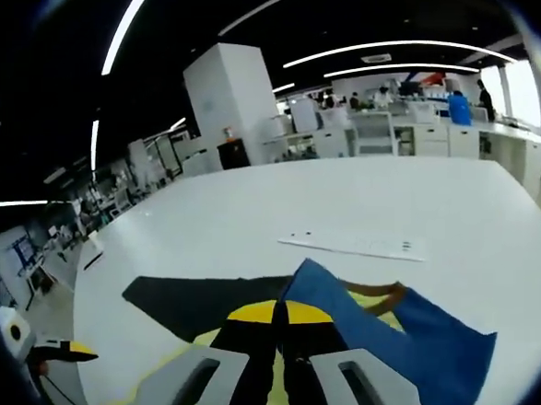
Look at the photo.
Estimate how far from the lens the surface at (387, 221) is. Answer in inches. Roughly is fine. Roughly 14 inches from the viewpoint.
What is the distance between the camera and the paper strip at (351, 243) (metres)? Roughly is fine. About 0.33 metres.
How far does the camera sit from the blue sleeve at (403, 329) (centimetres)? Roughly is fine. Around 15 centimetres.
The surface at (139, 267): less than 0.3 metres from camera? no
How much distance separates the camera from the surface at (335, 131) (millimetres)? Depth: 1928 millimetres.
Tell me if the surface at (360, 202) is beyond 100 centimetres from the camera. no
